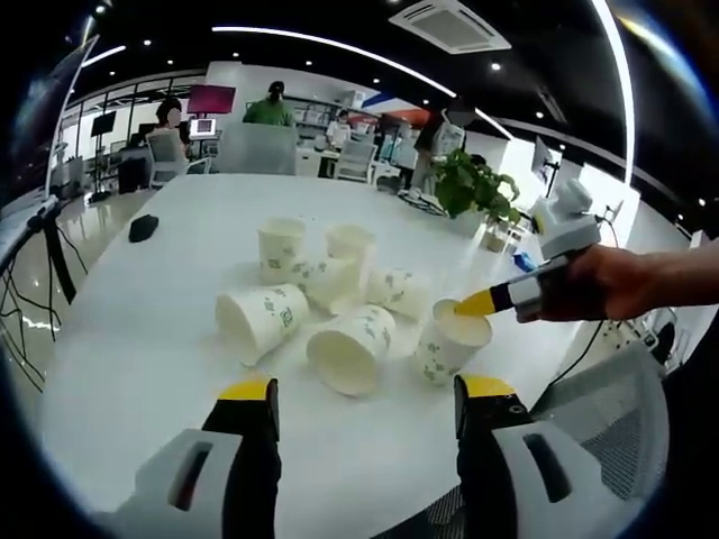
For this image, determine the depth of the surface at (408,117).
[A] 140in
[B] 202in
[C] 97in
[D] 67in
B
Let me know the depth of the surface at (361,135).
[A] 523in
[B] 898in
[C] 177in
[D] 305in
C
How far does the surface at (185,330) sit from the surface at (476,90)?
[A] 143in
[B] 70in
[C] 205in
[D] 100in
C
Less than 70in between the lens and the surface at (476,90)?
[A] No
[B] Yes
A
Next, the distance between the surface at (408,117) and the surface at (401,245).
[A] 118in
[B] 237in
B
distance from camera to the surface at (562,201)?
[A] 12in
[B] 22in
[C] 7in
C
